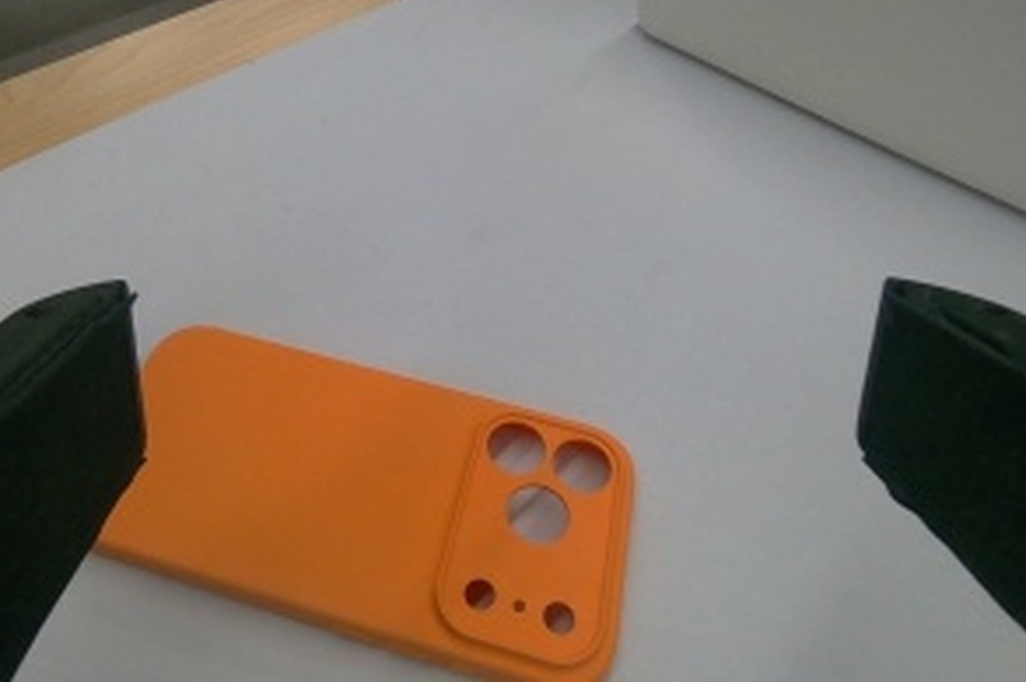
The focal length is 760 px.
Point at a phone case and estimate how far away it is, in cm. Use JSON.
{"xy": [379, 519], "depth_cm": 20.2}
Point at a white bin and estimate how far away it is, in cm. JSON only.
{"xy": [908, 36], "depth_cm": 30.3}
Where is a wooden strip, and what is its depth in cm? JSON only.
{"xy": [33, 106], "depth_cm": 37.5}
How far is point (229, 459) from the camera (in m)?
0.213
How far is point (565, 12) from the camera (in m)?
0.418
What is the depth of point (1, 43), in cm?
145.5
